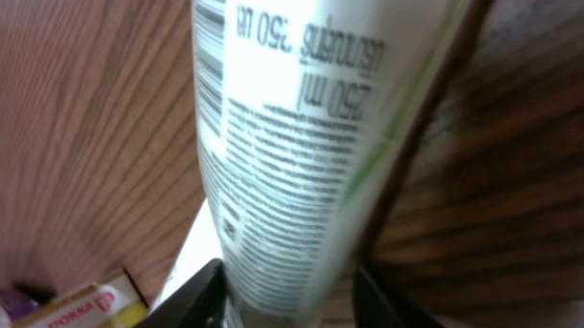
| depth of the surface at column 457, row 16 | 6.8 centimeters |
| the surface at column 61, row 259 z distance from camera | 23.1 centimeters |
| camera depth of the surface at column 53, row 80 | 17.8 centimeters |
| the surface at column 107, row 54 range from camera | 14.7 centimeters |
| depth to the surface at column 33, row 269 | 26.7 centimeters |
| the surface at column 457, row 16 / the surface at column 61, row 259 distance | 28.7 centimeters |
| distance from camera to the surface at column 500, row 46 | 7.0 centimeters |
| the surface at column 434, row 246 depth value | 8.8 centimeters |
